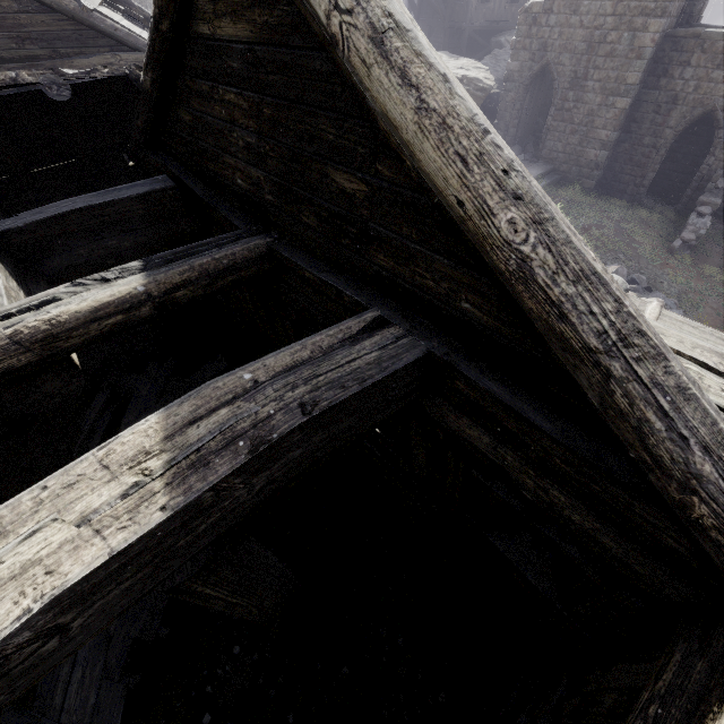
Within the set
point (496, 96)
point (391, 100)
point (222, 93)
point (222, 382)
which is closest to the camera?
point (391, 100)

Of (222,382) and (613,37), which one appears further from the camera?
(613,37)

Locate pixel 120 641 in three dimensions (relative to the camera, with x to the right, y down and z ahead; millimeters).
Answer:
(-3505, 4064, 5254)

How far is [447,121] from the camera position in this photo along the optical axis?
1734 millimetres

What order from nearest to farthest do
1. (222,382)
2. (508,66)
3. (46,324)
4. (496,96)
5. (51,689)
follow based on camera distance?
1. (222,382)
2. (46,324)
3. (51,689)
4. (508,66)
5. (496,96)

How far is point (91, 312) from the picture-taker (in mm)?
2930

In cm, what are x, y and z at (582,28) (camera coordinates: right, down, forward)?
(939, -1421, 1545)

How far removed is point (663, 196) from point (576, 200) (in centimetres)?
711

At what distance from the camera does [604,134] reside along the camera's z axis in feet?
54.5

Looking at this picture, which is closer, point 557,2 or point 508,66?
point 557,2

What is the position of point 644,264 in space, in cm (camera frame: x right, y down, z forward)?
(1086, -377, 1393)

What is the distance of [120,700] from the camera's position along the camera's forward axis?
4949 millimetres

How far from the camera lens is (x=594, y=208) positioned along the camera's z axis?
1606 centimetres

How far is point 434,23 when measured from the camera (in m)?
28.0

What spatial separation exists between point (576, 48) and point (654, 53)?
9.87 feet

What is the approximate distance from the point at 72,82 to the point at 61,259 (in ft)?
6.51

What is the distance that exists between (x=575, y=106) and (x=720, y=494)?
21628mm

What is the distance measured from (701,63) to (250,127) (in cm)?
2063

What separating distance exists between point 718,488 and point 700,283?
17.1m

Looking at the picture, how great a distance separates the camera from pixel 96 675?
5098mm

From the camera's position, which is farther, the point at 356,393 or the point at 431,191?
the point at 356,393

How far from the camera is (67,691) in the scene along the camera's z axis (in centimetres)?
496

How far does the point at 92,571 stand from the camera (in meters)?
1.51
